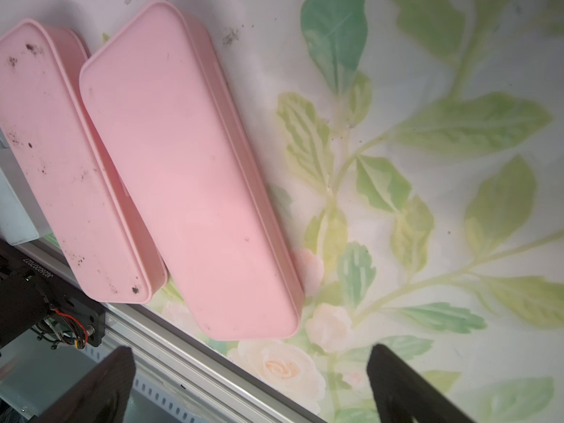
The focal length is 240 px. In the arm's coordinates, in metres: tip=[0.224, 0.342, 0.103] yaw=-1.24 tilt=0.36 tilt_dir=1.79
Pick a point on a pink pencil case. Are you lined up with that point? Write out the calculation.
Pink pencil case: at (29, 67)
Spot straight below the gripper: (297, 237)
Error right in the picture ~ -0.179 m
Error up in the picture ~ 0.101 m
Picture right, in the arm's axes = (cos(yaw), sin(yaw)) = (cos(-1.24), sin(-1.24)) = (0.325, -0.946)
Picture up, in the arm's axes = (-sin(yaw), cos(yaw)) = (0.946, 0.325)
Move = error right * picture right + error up * picture up = -0.179 * (0.325, -0.946) + 0.101 * (0.946, 0.325) = (0.037, 0.202) m
Target = tip + move = (0.224, 0.342) + (0.037, 0.202) = (0.261, 0.544) m
Distance to move = sqrt(0.037**2 + 0.202**2) = 0.205 m
Lined up (within 0.02 m)? 0.205 >= 0.02, so no
